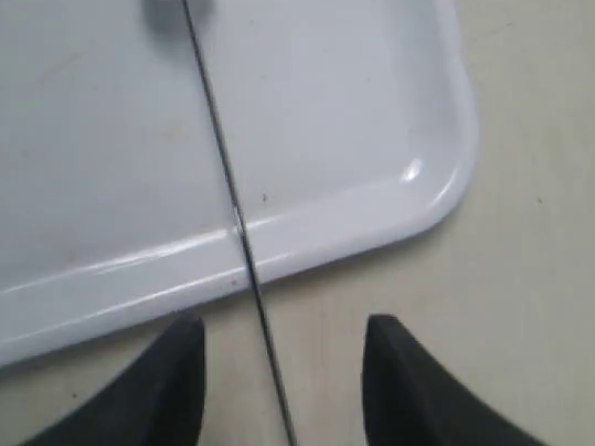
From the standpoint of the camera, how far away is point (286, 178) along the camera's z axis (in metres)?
0.166

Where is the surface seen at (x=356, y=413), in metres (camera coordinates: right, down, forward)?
(0.019, 0.061, 0.178)

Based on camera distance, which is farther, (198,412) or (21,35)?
(21,35)

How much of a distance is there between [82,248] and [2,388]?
42mm

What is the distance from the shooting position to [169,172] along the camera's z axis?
0.156 m

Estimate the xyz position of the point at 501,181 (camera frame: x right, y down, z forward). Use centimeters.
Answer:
(7.1, -1.4, 19.1)

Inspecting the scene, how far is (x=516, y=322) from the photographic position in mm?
194

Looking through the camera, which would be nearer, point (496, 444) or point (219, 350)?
point (496, 444)

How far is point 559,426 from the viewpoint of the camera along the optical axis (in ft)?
0.657

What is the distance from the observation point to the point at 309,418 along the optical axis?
173mm

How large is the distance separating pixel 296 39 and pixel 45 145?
79 mm

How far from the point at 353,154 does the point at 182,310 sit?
7.1cm

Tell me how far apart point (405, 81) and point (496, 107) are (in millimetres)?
37

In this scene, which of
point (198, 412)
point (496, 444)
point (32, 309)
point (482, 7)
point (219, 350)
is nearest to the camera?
point (496, 444)

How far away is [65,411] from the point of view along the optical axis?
0.153m

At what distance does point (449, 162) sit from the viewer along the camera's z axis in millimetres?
176

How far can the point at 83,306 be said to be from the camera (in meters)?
0.146

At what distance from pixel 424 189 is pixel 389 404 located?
0.293ft

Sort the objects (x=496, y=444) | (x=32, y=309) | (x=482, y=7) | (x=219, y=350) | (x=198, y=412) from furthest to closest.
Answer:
(x=482, y=7)
(x=219, y=350)
(x=32, y=309)
(x=198, y=412)
(x=496, y=444)

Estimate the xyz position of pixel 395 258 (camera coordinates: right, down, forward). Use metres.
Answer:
(0.032, 0.012, 0.180)

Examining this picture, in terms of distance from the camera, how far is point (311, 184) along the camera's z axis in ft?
0.551

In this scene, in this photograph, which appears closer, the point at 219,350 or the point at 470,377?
the point at 219,350
